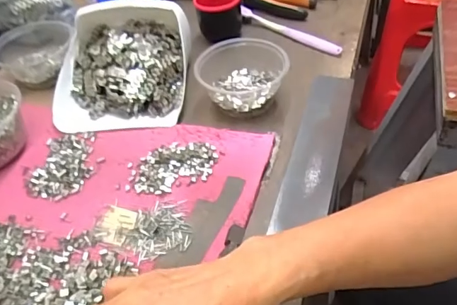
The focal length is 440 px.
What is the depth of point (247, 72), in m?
0.498
